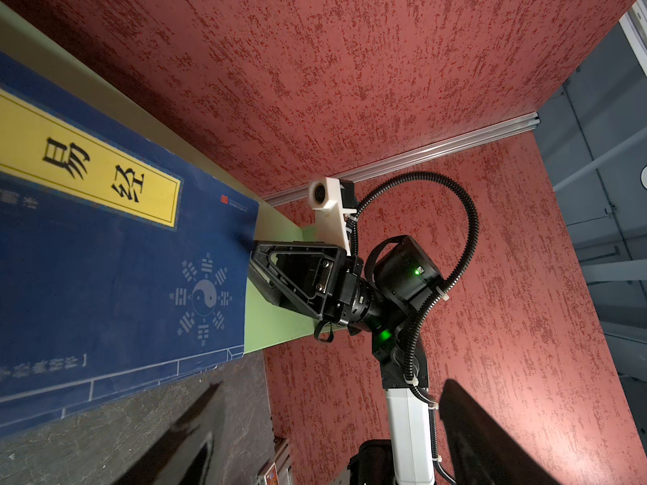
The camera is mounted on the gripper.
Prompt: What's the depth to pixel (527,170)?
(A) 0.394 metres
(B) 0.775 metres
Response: (B)

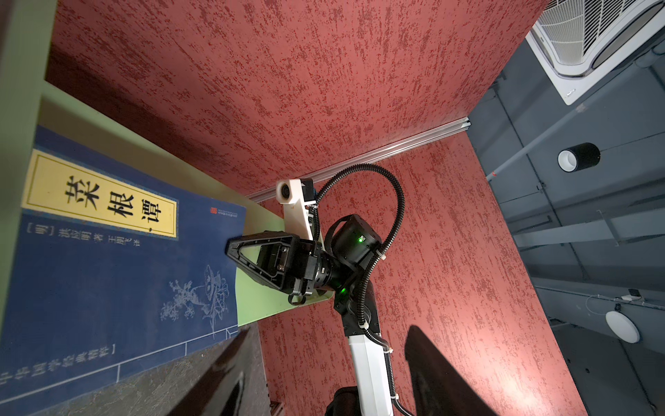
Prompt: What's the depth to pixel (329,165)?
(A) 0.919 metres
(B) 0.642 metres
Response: (A)

